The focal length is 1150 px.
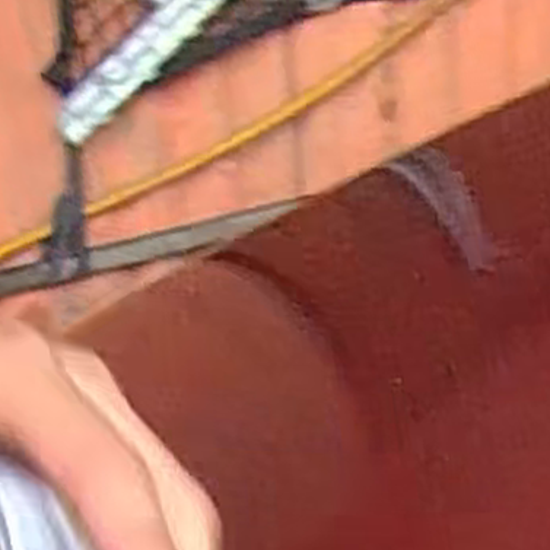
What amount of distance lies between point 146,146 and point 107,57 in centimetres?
9.4

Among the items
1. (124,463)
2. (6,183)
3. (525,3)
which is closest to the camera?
(124,463)

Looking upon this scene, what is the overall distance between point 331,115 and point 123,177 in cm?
24.1

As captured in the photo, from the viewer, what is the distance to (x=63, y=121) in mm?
1144

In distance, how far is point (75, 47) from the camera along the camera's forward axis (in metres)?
1.11

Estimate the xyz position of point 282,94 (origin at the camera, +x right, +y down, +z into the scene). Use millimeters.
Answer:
(9, -190, 1238)

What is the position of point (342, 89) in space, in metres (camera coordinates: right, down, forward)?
(0.073, -0.199, 1.258)

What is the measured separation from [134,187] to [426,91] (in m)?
0.35

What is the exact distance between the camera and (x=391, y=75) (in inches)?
50.20

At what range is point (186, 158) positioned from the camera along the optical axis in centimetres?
120.8

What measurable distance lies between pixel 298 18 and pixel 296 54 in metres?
0.04

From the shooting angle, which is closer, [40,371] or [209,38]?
[40,371]

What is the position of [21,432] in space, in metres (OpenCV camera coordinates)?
(-0.059, 0.037, 0.270)

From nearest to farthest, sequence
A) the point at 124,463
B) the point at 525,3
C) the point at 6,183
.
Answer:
the point at 124,463, the point at 6,183, the point at 525,3

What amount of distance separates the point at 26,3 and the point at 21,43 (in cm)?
3.7

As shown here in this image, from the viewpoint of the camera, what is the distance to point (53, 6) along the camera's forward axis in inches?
43.58

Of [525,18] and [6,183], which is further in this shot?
[525,18]

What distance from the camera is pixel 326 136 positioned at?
4.168 ft

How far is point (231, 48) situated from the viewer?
1177 mm

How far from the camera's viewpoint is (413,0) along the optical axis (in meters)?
1.27

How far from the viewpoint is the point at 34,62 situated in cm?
111.8

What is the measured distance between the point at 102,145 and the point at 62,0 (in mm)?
138
